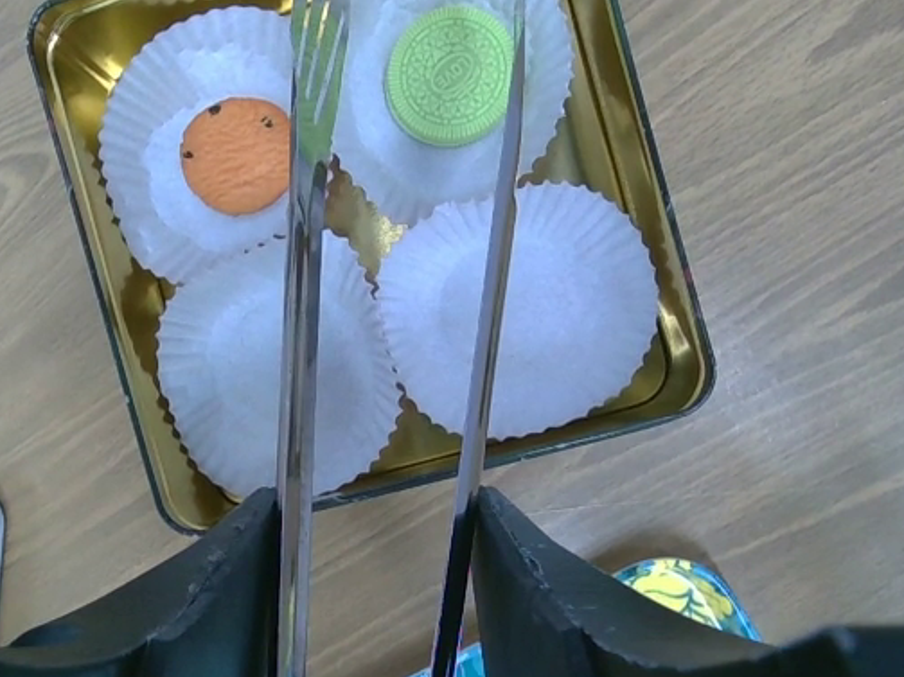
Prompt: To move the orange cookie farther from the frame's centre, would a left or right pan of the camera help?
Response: right

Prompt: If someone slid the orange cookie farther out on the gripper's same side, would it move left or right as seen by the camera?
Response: left

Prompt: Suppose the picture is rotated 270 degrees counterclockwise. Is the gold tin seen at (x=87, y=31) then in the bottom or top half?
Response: top

